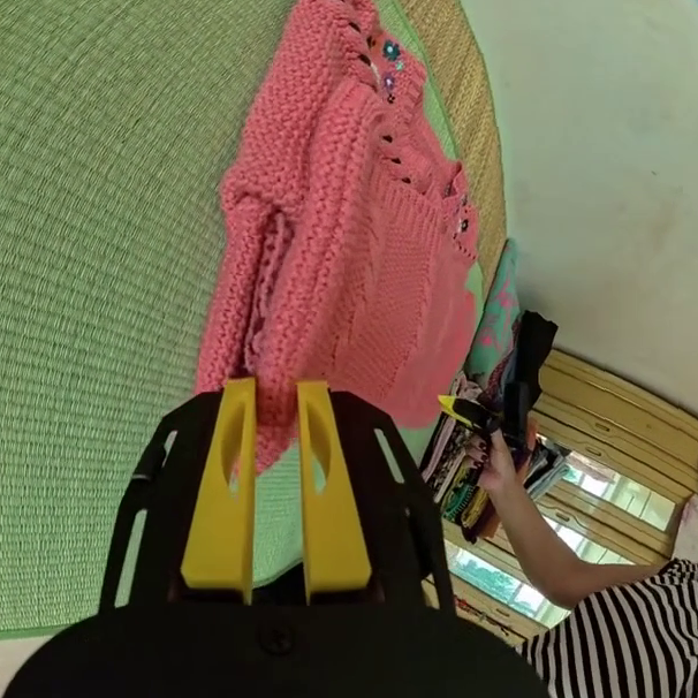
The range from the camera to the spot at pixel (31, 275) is 89 millimeters.
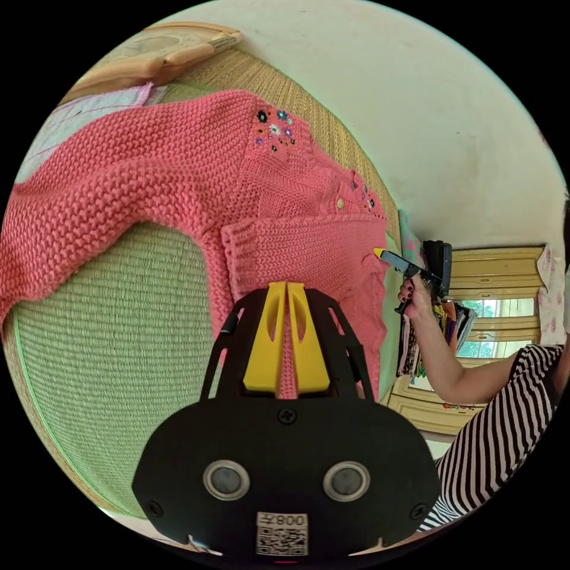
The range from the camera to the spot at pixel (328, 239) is 217 millimeters.
